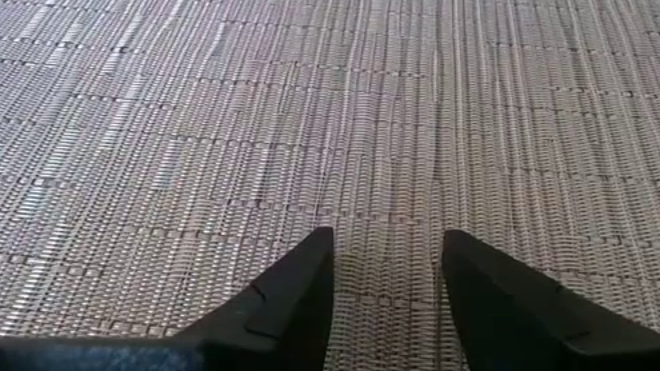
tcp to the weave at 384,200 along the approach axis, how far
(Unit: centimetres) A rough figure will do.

3

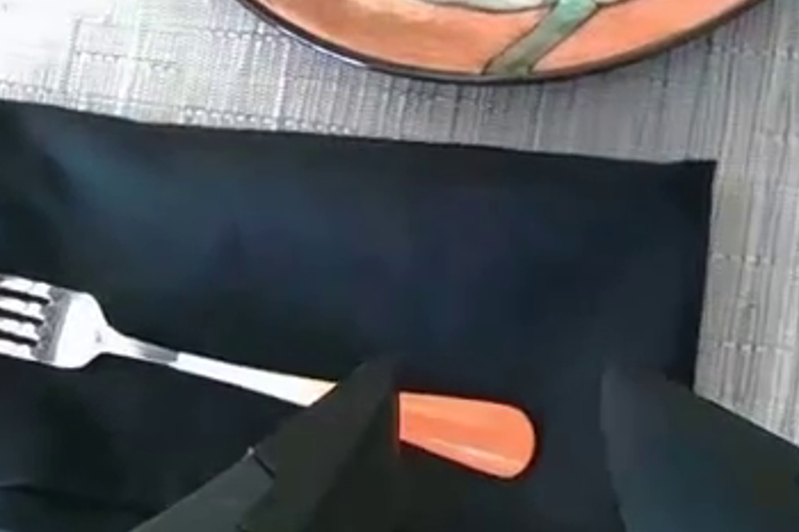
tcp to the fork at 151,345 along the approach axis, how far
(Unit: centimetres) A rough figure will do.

7

